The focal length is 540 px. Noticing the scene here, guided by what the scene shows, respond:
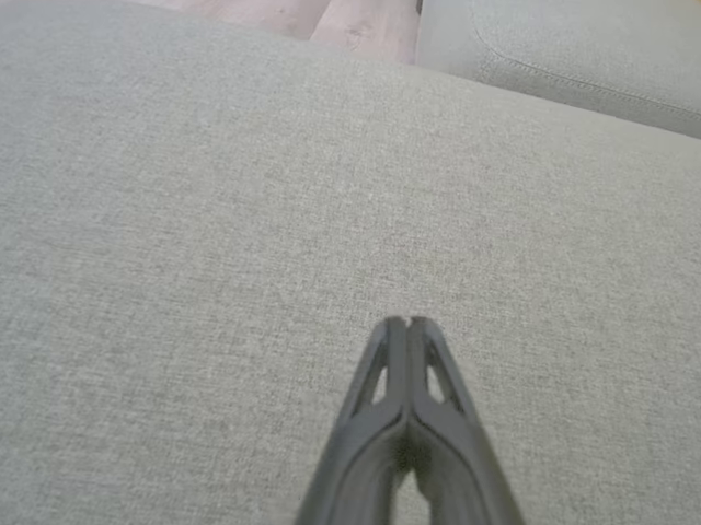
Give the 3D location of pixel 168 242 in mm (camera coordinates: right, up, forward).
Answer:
(-69, 8, 214)

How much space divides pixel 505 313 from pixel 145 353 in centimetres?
13.2

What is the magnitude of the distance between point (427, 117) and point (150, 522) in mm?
263

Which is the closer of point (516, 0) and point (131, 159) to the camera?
point (131, 159)

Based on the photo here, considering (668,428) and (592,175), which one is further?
(592,175)

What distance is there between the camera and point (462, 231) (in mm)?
244

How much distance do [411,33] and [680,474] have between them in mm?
1628

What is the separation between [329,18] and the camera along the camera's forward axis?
5.098 feet

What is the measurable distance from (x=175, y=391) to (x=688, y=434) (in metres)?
0.180

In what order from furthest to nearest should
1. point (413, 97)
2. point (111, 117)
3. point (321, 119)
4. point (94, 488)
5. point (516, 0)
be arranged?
1. point (516, 0)
2. point (413, 97)
3. point (321, 119)
4. point (111, 117)
5. point (94, 488)

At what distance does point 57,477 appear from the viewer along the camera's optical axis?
0.490 feet

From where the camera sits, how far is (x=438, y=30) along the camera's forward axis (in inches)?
31.92

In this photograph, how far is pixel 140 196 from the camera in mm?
232

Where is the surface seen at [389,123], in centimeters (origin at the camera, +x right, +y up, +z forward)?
(2.3, 8.1, 31.5)

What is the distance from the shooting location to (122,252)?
0.207m

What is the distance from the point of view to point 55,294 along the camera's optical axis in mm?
190

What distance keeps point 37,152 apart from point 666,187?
33.7 cm

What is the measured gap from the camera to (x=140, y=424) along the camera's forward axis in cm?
16.2

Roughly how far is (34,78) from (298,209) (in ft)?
0.565

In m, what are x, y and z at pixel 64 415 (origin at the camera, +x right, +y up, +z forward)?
(-0.083, -0.045, 0.161)

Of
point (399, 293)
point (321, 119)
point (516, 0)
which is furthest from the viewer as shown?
point (516, 0)

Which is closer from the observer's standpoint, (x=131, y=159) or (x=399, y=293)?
(x=399, y=293)

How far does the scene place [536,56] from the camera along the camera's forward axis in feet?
1.987
